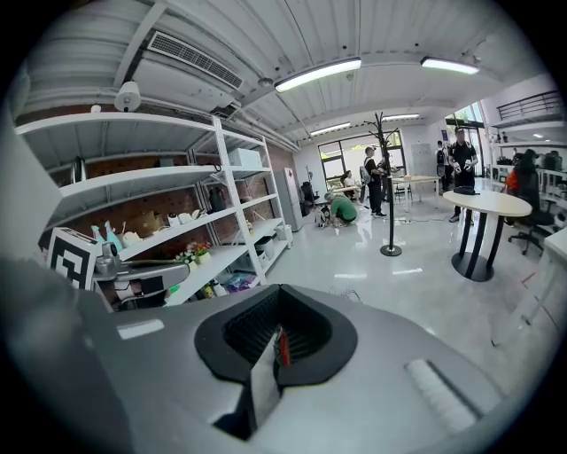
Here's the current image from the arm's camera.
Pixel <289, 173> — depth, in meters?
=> 2.92
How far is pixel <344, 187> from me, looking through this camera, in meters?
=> 4.51
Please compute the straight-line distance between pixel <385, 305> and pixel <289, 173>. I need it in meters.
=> 2.83
